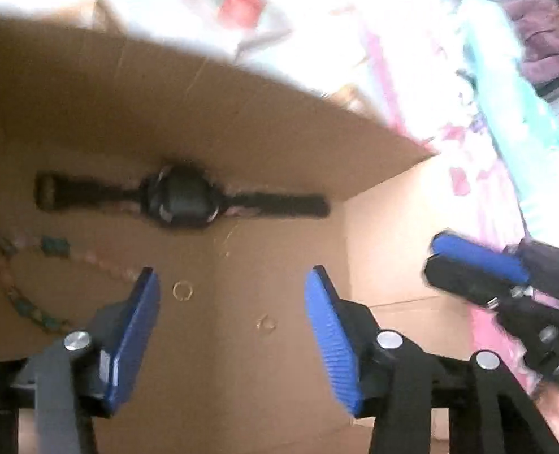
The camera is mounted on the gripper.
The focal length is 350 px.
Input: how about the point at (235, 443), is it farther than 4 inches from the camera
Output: Yes
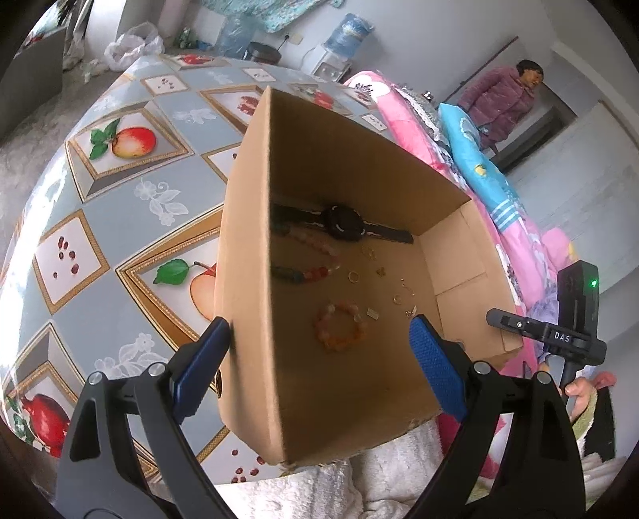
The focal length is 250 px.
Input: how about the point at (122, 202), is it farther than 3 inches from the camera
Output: Yes
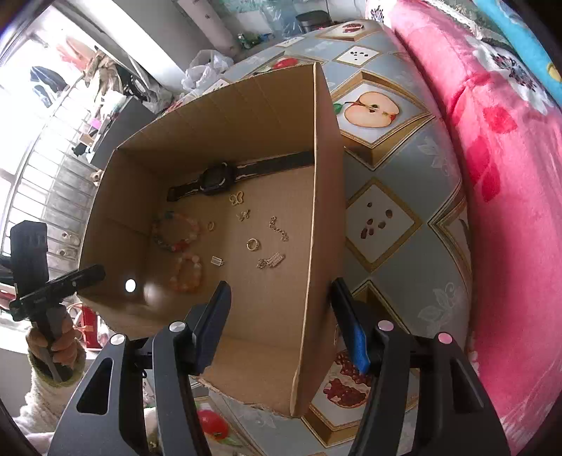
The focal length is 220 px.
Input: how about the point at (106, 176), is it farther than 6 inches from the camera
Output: Yes
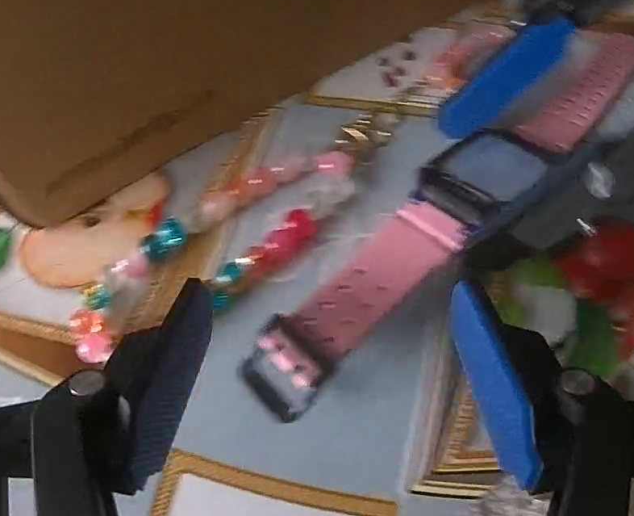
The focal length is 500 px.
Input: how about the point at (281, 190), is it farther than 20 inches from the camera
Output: No
